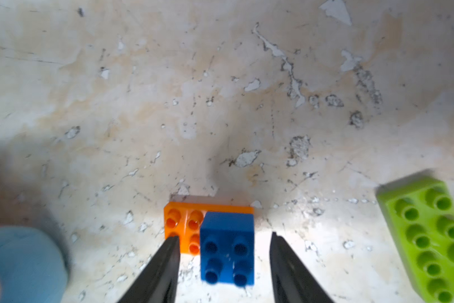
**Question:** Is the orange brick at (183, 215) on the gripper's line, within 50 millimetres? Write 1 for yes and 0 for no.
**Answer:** 1

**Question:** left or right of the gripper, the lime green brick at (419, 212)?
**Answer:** Should be right.

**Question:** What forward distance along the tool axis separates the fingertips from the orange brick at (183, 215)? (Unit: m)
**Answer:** Approximately 0.030 metres.

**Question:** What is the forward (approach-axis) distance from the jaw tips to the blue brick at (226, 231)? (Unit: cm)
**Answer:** 0.9 centimetres forward.

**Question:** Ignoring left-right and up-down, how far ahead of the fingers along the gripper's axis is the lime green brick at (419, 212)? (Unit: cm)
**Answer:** The lime green brick at (419, 212): 1.5 centimetres.

